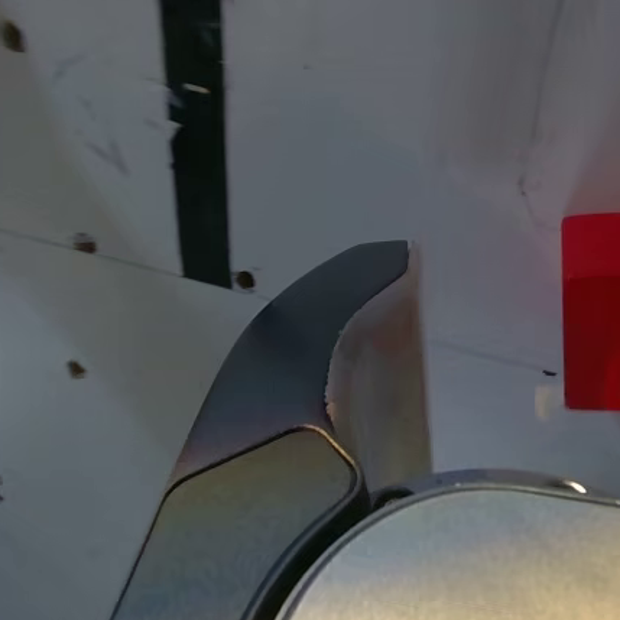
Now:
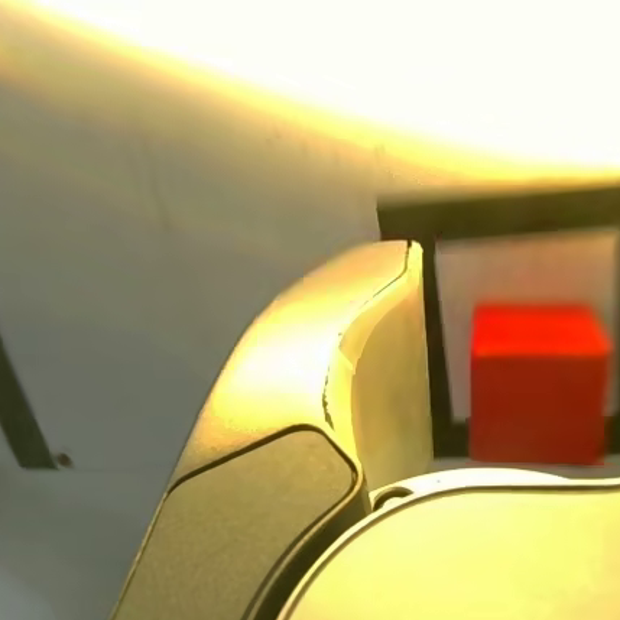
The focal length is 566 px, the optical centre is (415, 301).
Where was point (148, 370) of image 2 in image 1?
[423, 201]
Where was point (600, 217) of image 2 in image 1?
out of view
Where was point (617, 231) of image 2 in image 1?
out of view
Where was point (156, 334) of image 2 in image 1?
[462, 155]
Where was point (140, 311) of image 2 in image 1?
[456, 116]
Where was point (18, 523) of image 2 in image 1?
[151, 340]
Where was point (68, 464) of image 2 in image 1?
[249, 287]
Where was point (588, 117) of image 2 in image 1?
out of view
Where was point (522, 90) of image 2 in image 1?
out of view
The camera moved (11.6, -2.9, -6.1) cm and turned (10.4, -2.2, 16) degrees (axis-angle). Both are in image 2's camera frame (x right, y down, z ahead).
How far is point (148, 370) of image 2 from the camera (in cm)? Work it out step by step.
Same point in image 1: (423, 201)
Lens distortion: small
With the camera's turn undone = (423, 201) rotated by (-10.4, 2.2, -16) degrees = (431, 302)
Shift in x = 431 − 148 = 283 px
Pixels from centre = 431 − 415 = 16 px
Depth = (focal length × move right − pixels from centre × move ahead) ÷ shift = (566 × 11.6 − 16 × (-6.1)) ÷ 283 = (6565.6 − (-97.6)) ÷ 283 = 6663.2 ÷ 283 = 23.5 cm
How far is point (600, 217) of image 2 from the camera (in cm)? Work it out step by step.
Same point in image 1: out of view, so can't triangulate
Estimated depth ≈ 18.7 cm
